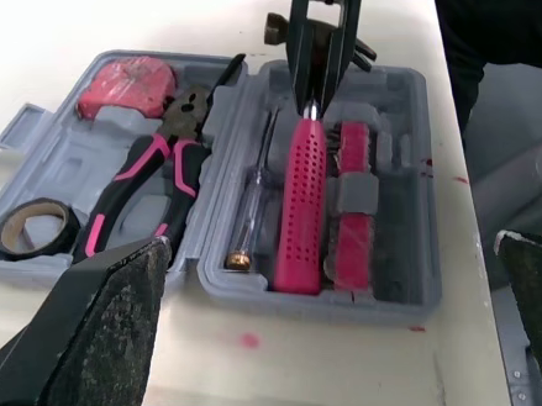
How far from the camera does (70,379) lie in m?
0.060

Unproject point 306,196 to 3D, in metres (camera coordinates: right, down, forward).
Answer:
(0.020, -0.003, 0.260)

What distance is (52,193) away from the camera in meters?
0.290

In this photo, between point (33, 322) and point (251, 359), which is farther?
point (251, 359)

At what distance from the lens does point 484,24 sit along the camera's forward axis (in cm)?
82.5

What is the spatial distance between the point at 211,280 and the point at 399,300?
0.091m

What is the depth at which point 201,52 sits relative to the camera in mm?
391

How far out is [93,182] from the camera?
0.294 metres

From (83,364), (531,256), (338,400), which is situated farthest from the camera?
(338,400)

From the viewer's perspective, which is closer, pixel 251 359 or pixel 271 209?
pixel 251 359

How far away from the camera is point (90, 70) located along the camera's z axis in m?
0.357

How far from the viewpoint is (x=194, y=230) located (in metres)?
0.254

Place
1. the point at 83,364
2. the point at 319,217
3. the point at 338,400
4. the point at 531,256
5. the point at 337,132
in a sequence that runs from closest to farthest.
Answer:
the point at 83,364 → the point at 531,256 → the point at 338,400 → the point at 319,217 → the point at 337,132

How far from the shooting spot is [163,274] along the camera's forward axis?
101mm

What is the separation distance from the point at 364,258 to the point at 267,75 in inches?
6.35

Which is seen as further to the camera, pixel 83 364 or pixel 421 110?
pixel 421 110

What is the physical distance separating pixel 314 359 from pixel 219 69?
222 millimetres

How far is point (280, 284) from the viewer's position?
231 millimetres

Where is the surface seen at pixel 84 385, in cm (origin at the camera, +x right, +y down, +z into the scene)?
(-2.4, 2.4, 6.4)

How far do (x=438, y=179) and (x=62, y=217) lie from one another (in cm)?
21.9

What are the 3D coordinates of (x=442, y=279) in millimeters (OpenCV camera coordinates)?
(89, 40, 244)

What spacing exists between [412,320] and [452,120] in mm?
168
